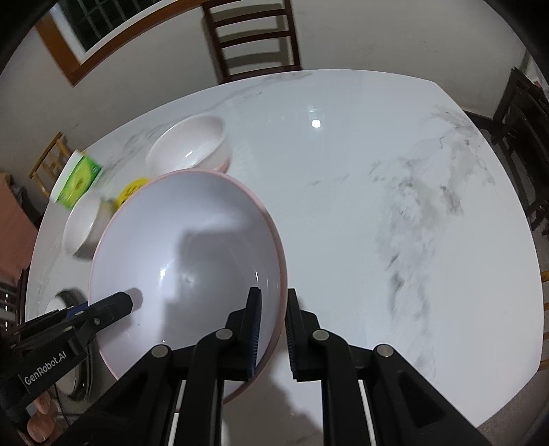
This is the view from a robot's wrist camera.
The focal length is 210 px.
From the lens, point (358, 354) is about 7 cm away.
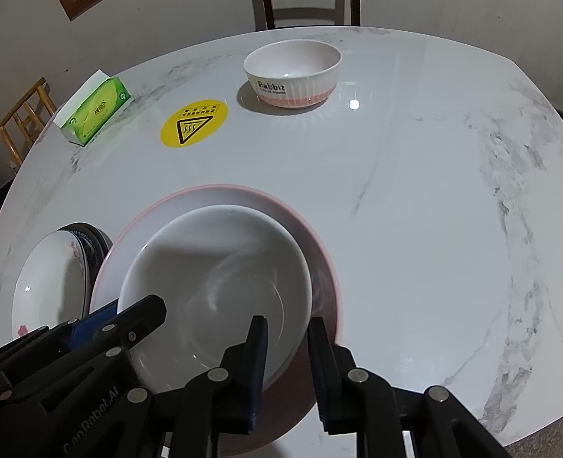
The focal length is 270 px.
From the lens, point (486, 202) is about 22 cm away.
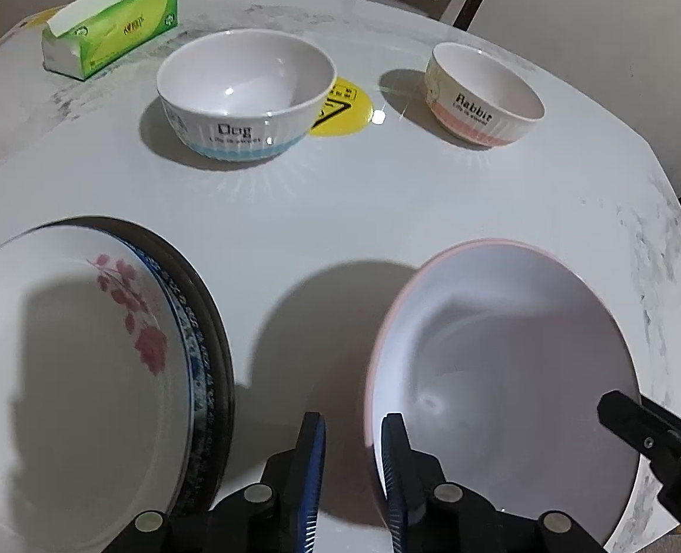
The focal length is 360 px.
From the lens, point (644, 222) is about 37 cm away.
